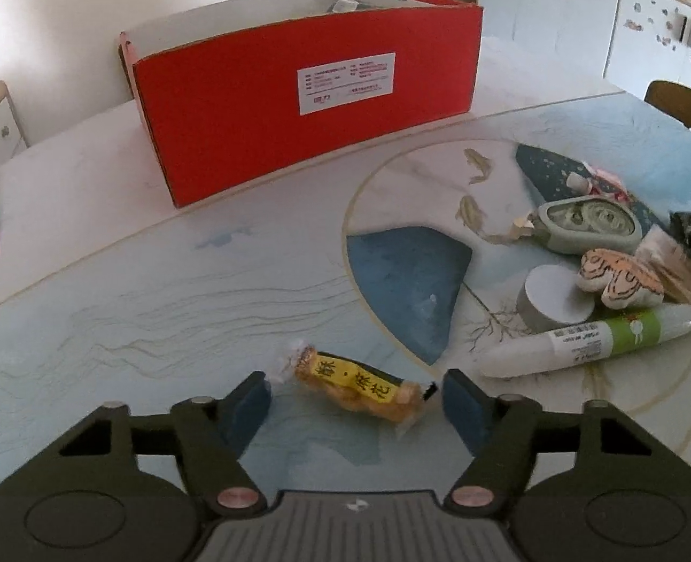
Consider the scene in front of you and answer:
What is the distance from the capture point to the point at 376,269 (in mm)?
211

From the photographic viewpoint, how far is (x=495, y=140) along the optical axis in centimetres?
30.9

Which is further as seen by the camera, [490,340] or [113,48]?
[113,48]

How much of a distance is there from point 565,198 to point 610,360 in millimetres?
135

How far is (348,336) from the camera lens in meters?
0.18

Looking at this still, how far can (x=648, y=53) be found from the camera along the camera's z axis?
1284mm

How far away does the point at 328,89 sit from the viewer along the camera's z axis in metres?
0.26

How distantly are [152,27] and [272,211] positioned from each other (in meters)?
0.27

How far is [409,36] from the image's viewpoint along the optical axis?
0.830 ft

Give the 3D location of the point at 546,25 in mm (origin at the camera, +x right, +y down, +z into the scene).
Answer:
(1131, -1457, 1728)

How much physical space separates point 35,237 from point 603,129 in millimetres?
546

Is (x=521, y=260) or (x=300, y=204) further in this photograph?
(x=300, y=204)

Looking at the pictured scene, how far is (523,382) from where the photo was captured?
161mm

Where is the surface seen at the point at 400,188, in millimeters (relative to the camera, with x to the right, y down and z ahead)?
(36, -62, 261)

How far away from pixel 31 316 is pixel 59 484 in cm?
21.0

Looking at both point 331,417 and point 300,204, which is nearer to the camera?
point 331,417

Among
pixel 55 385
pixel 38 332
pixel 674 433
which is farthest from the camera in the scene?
pixel 38 332

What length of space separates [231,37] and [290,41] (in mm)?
39

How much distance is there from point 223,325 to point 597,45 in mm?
2290

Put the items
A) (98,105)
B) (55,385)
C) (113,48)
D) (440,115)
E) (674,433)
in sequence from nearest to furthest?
(674,433), (55,385), (440,115), (113,48), (98,105)

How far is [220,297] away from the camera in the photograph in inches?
7.99

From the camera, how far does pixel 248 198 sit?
0.26 m

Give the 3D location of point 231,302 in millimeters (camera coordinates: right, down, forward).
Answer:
(-59, 11, 201)
